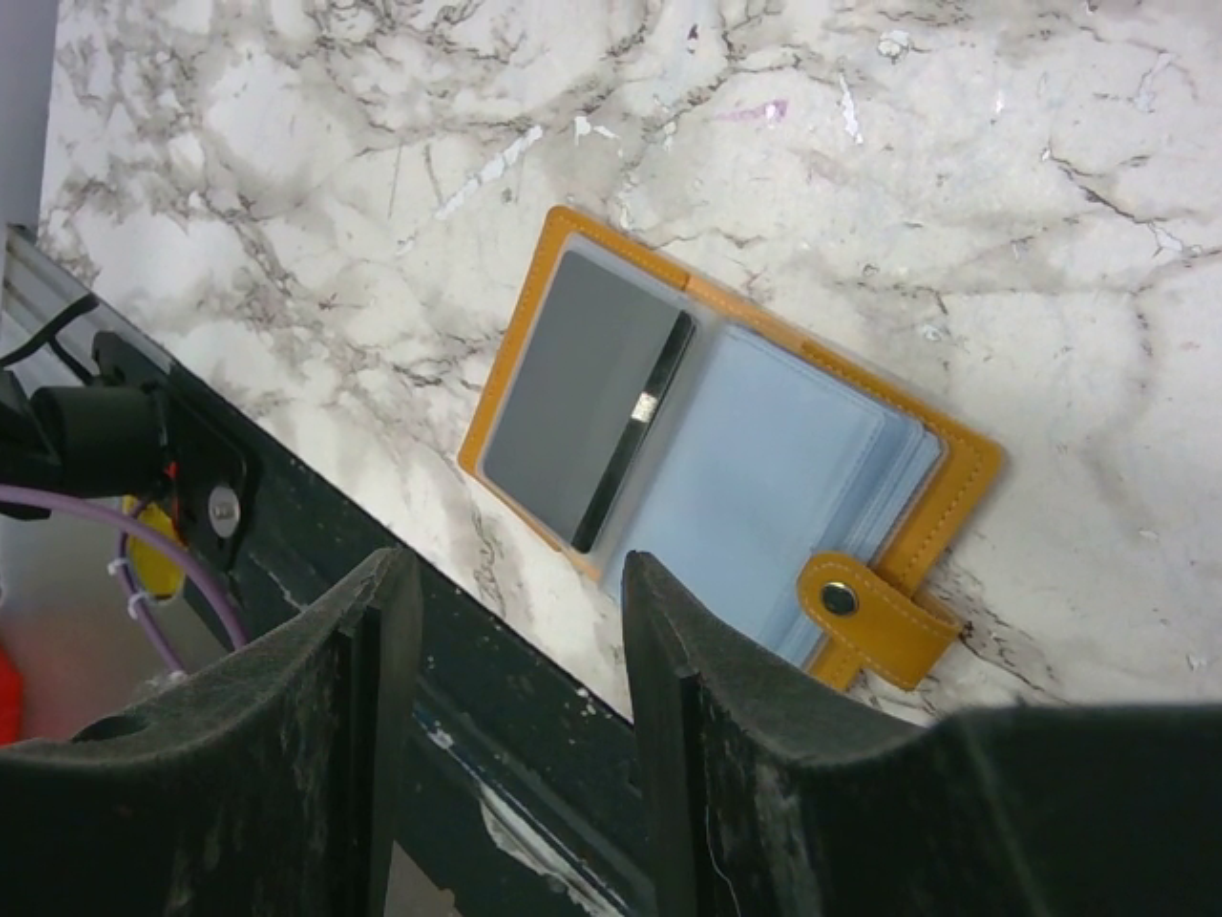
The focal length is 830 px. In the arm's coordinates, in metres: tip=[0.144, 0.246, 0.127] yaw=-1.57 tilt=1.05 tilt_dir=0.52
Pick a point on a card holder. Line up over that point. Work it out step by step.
Card holder: at (686, 438)
Where the gripper would land: (769, 526)
Offset right in the picture: about -0.027 m
Offset up in the picture: about 0.024 m
Picture right, in the arm's axes = (cos(yaw), sin(yaw)) = (cos(-1.57), sin(-1.57)) = (0.001, -1.000)
Picture up, in the arm's axes = (-sin(yaw), cos(yaw)) = (1.000, 0.001)
Move = offset right * picture right + offset up * picture up = -0.027 * (0.001, -1.000) + 0.024 * (1.000, 0.001) = (0.024, 0.027) m
New position = tip + move = (0.144, 0.246) + (0.024, 0.027) = (0.168, 0.273) m
Distance to move = sqrt(0.024^2 + 0.027^2) = 0.036 m
Already lined up (within 0.02 m)? 0.036 >= 0.02, so no
